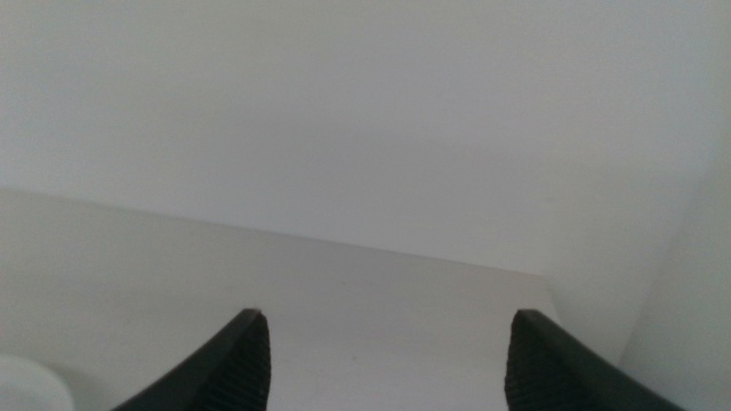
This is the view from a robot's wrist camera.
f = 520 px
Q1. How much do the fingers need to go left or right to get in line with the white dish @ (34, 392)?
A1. Left by 27 cm.

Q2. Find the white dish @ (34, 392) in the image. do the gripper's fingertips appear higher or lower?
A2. Higher.

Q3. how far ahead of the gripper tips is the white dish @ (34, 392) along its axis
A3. 23 cm.

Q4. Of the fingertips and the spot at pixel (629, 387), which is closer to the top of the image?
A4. The fingertips.

